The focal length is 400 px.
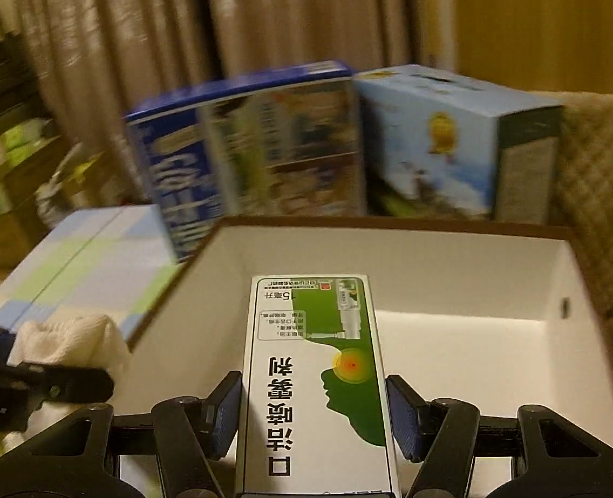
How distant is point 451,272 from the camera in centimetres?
37.1

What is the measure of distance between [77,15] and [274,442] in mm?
1885

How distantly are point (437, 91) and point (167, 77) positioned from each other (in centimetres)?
132.6

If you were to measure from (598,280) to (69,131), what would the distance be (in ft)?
6.762

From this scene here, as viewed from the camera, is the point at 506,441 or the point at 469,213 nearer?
the point at 506,441

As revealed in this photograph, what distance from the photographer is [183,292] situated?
34.4cm

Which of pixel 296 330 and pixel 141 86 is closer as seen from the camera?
pixel 296 330

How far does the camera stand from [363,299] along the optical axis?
0.162 metres

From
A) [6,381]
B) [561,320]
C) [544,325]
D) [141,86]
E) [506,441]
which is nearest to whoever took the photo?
[506,441]

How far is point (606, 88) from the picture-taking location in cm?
43.5

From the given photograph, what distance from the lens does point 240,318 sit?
0.447 metres

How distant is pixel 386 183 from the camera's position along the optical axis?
0.541m

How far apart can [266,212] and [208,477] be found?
19.05 inches

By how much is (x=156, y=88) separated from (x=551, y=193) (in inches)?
59.31

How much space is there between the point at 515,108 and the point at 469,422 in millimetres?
357

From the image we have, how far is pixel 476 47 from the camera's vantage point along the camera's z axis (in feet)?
1.559

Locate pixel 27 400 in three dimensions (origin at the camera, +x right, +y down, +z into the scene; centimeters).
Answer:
(-11.5, 5.9, 12.8)

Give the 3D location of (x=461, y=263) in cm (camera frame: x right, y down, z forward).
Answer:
(14.5, 1.1, 36.1)

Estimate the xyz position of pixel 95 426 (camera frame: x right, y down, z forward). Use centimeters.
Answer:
(-4.6, 3.7, 7.3)

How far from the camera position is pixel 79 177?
1.095 metres

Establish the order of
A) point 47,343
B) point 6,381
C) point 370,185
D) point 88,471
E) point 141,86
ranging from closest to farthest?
1. point 88,471
2. point 6,381
3. point 47,343
4. point 370,185
5. point 141,86

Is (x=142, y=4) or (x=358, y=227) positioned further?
(x=142, y=4)

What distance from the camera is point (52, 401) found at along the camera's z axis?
0.148 metres
